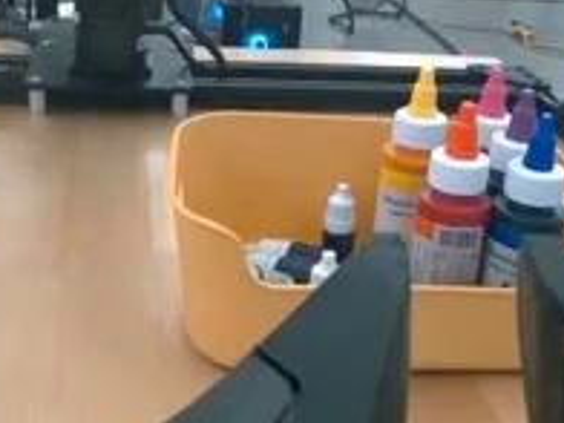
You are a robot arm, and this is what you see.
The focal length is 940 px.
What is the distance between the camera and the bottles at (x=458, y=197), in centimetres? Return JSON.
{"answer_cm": 41.2}

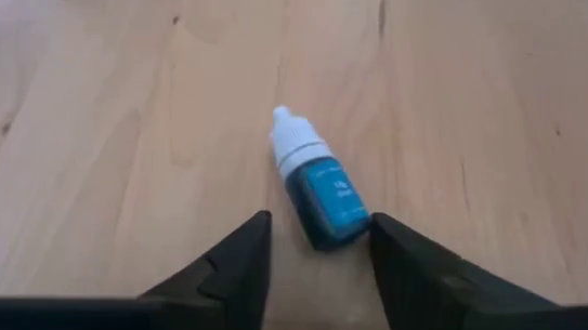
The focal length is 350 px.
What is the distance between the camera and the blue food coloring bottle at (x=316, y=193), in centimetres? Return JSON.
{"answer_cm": 9.2}

